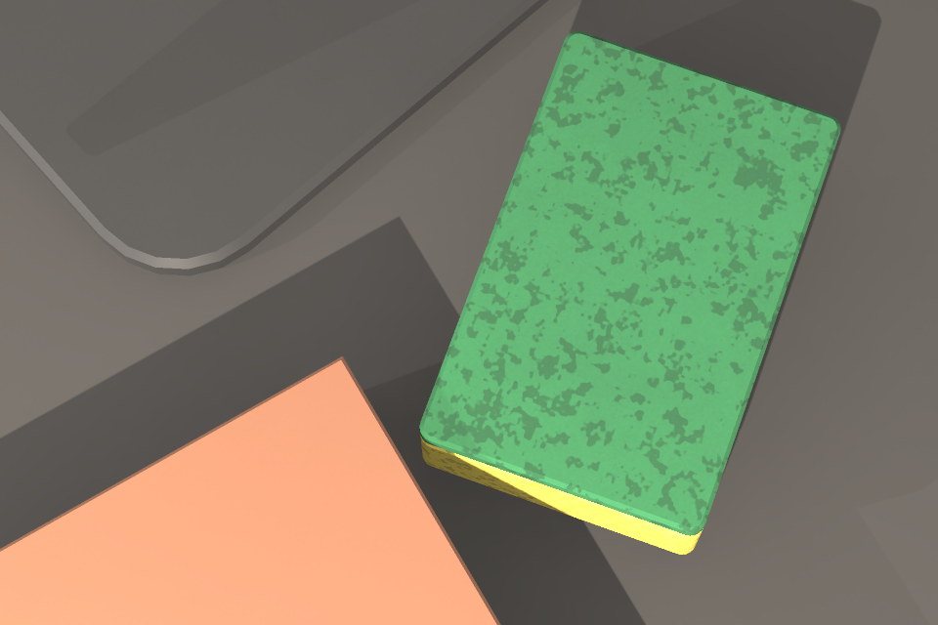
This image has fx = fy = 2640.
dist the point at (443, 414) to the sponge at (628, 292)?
5.2 cm.
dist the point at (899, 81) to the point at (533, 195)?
10.6 cm.
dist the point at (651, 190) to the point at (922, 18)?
9.6 cm.
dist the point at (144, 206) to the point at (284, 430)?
7.8 cm.
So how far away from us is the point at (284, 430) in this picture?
59.7 cm.
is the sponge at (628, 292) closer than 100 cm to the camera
Yes.
